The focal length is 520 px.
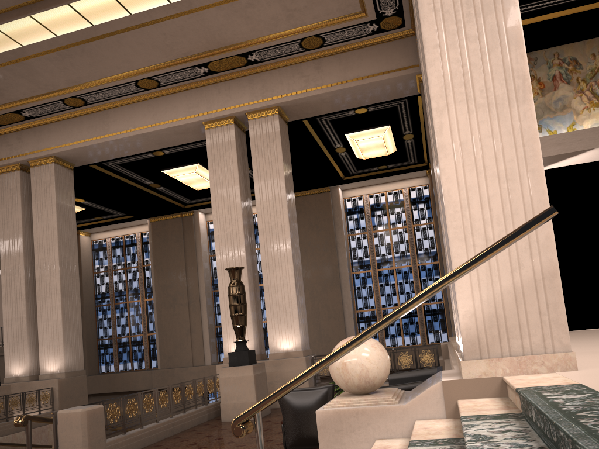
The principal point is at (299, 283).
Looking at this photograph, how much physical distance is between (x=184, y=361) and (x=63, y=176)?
26.7 feet

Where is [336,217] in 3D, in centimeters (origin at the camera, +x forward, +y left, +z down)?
(1761, -127, -225)

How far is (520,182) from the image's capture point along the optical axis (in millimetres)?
3653

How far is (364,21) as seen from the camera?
9.85 meters

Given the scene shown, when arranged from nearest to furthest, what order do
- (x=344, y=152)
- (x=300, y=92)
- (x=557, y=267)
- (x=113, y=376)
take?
(x=557, y=267) < (x=300, y=92) < (x=344, y=152) < (x=113, y=376)

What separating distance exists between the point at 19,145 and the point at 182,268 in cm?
731

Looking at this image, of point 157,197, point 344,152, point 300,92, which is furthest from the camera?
point 157,197

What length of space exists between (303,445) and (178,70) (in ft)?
28.5

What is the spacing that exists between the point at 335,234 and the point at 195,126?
7104 millimetres

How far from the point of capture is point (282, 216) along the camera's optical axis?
10941 millimetres

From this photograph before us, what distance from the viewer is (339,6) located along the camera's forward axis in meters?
9.46

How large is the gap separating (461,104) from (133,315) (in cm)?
1819

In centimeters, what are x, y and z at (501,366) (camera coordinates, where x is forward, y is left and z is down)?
(357, -140, 57)

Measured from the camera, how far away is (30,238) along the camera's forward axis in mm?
12936

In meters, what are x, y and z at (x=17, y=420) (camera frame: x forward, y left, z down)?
(5.91, 3.24, 1.57)

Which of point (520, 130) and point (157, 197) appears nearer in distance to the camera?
point (520, 130)

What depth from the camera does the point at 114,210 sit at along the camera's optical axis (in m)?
18.5

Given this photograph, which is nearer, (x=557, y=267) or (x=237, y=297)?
(x=557, y=267)

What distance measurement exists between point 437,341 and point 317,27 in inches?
421

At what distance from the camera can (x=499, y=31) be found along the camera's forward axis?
376cm

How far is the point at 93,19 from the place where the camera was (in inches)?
360

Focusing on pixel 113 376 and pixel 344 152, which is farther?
pixel 113 376

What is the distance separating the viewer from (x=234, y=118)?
37.5 feet
